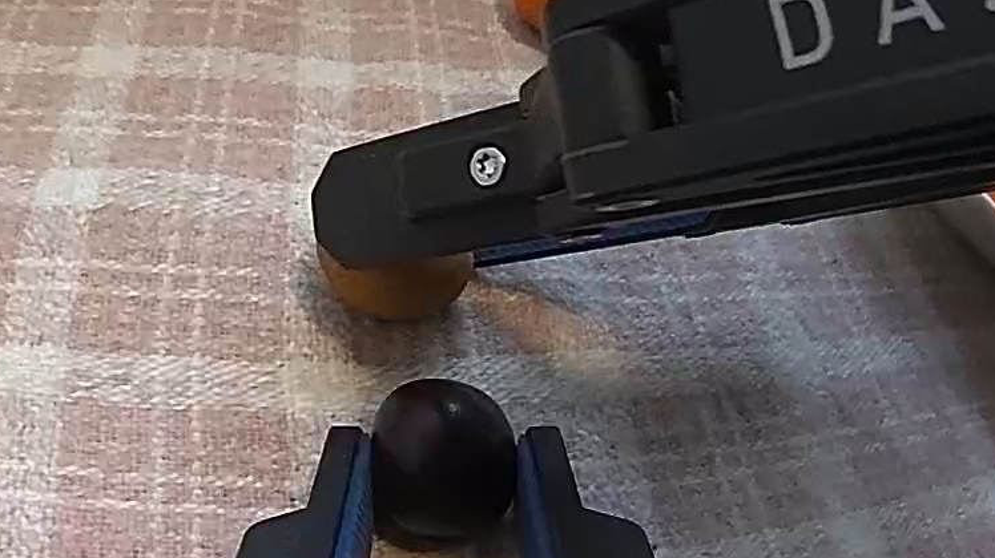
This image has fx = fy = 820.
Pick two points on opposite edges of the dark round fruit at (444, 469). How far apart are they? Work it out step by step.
True size ≈ 2.5 cm
Edges: (444, 379), (444, 544)
Size in pixels = 544 − 379 = 165 px
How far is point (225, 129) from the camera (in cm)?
16.2
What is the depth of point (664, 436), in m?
0.14
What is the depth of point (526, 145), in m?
0.10
